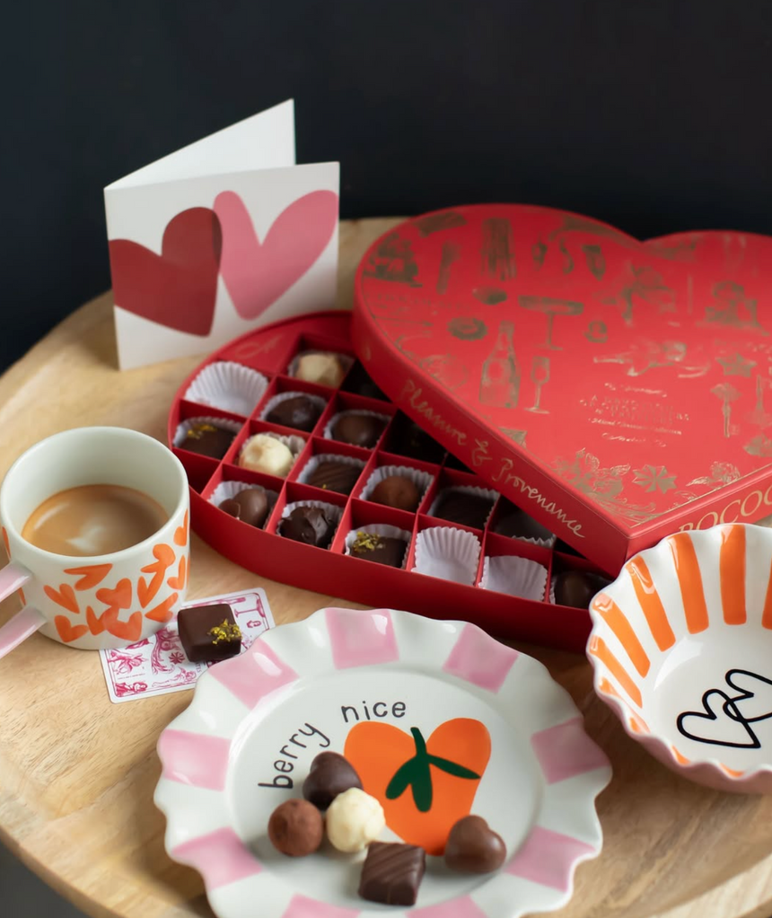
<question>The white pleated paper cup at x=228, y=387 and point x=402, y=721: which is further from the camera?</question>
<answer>the white pleated paper cup at x=228, y=387</answer>
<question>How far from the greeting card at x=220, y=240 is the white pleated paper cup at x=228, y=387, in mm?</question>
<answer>73 millimetres</answer>
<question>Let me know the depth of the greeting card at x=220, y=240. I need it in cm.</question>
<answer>79.2 centimetres</answer>
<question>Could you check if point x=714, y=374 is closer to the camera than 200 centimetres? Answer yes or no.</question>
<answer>yes</answer>
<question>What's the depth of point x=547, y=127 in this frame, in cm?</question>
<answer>92.5 centimetres</answer>
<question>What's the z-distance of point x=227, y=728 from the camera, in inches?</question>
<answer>25.4 inches</answer>
